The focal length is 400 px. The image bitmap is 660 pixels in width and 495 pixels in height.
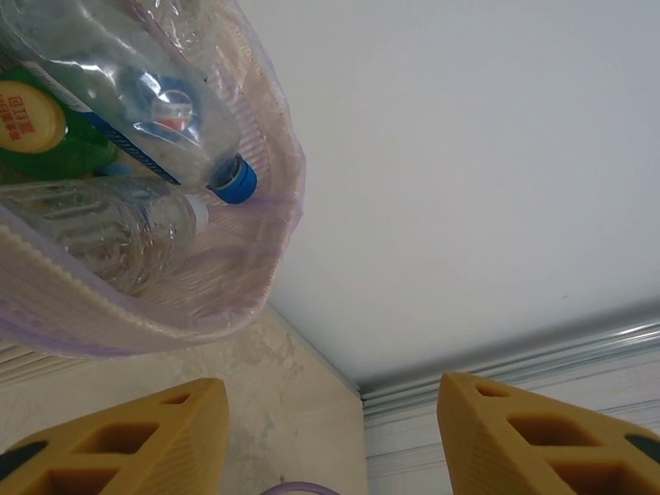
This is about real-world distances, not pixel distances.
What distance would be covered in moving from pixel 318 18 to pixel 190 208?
0.385 meters

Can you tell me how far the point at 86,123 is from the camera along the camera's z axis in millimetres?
204

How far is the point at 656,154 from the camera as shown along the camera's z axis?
64.7cm

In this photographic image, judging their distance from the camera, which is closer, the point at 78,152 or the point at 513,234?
the point at 78,152

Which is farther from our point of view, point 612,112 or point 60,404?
point 612,112

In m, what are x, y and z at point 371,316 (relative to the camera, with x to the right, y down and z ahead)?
(0.105, 0.163, 0.923)

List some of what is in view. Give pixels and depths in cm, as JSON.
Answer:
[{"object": "yellow cap", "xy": [29, 120], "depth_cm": 17.4}, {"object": "blue cap", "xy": [234, 182], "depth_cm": 26.6}]

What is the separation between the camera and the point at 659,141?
0.633 meters

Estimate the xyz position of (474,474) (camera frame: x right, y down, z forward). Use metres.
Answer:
(0.027, 0.041, 0.071)

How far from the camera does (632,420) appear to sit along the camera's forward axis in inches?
30.59

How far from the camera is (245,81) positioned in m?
0.296

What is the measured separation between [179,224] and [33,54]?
0.103m

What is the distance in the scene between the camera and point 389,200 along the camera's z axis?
0.708 m

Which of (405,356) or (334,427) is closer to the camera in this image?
(334,427)

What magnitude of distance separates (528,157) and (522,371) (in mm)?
534

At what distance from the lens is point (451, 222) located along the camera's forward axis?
0.740 m

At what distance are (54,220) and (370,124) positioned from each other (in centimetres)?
52.1

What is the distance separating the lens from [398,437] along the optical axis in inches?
38.46
